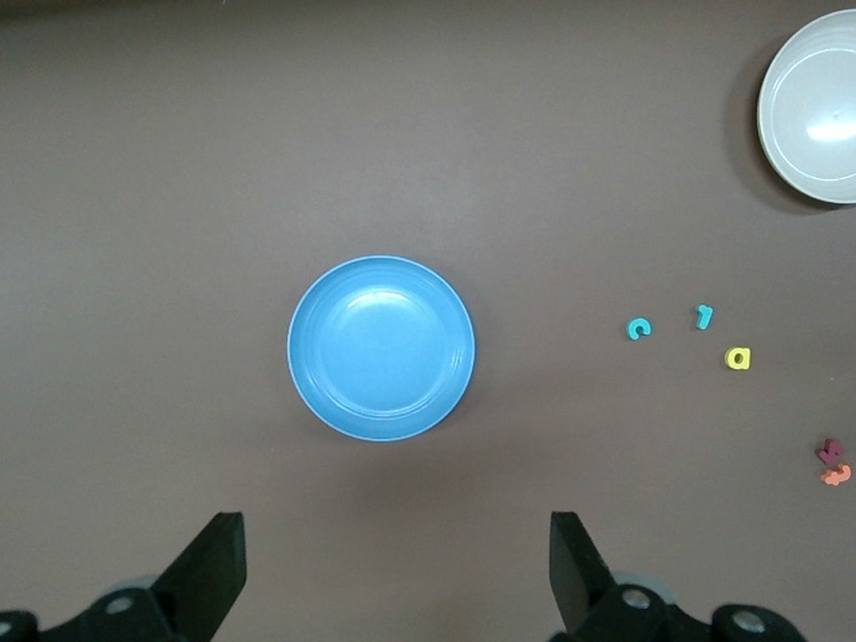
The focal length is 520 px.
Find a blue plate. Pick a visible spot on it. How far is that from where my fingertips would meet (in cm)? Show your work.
Where the fingertips would meet: at (399, 522), depth ≈ 16.4 cm
Blue plate: at (380, 347), depth ≈ 56.8 cm
Forward = object depth − fingertip depth = 56.8 − 16.4 = 40.4 cm
Right of the fingertips ≈ -4.6 cm
Down from the fingertips ≈ -4.0 cm
Total distance = √(forward² + right² + down²) = √(40.4² + (-4.6)² + (-4.0)²) = 40.9 cm
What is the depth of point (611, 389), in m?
0.582
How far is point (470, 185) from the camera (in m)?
0.563
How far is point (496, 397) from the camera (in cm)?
58.0
